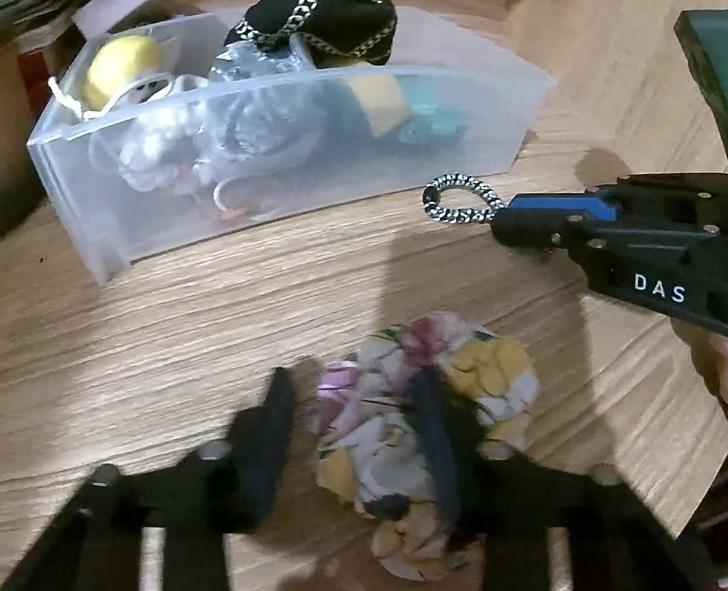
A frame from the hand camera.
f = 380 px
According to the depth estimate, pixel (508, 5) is 14.5 inches from the camera.
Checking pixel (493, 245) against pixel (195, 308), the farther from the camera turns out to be pixel (493, 245).
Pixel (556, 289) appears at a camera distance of 6.9 inches.
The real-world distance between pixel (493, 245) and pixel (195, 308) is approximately 5.7 inches.
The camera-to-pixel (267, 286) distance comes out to 6.1 inches.
